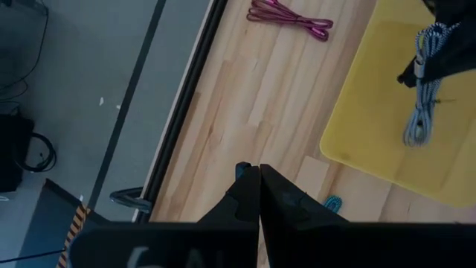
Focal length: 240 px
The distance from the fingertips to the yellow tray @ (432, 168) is 36 cm.
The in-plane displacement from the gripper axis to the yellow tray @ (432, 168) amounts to 27 cm to the right and 11 cm down.
